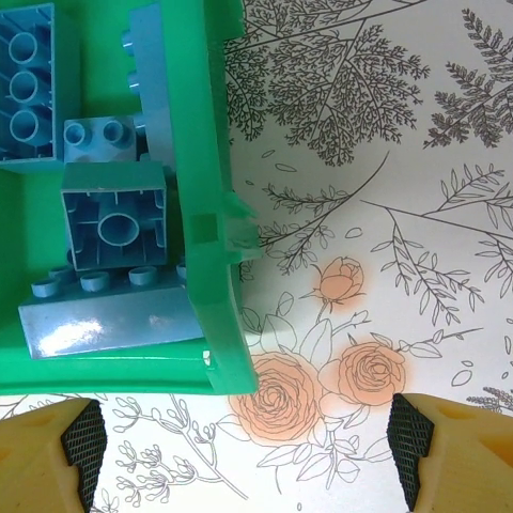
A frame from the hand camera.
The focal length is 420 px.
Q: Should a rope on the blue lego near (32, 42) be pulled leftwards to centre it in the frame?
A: No.
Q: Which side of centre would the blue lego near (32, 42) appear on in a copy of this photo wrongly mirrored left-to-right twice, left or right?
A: Left.
